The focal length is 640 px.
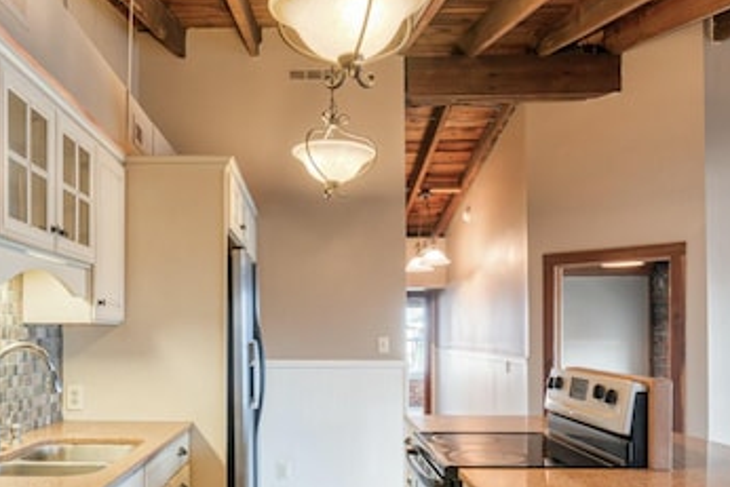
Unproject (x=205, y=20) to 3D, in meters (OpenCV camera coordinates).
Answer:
(-1.07, -1.47, 4.34)

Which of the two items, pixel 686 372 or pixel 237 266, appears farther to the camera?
pixel 686 372

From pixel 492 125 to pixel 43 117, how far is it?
16.2ft

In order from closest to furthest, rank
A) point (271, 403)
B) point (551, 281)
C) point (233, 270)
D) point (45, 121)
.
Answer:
point (45, 121), point (233, 270), point (271, 403), point (551, 281)

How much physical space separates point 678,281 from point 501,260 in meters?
1.87

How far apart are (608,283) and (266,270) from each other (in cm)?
298

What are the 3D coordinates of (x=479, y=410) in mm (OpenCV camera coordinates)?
(1149, 1716, 6659)

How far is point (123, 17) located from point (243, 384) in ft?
8.41

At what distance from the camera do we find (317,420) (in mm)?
4248

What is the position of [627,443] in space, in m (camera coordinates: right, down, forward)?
(0.78, 0.61, 2.02)

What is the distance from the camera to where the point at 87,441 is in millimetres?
2312

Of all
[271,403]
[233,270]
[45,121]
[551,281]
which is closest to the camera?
[45,121]

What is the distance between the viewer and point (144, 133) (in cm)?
357

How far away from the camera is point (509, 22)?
4.19 meters

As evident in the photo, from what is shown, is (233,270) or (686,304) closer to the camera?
(233,270)

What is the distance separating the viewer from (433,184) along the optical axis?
7937 mm

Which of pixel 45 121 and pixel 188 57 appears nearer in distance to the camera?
pixel 45 121

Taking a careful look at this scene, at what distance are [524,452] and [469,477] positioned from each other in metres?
0.44

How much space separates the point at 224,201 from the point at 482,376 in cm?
436

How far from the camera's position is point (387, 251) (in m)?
4.47

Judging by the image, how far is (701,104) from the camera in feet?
14.6

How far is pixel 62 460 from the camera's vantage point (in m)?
2.24

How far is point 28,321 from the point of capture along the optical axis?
7.73 ft
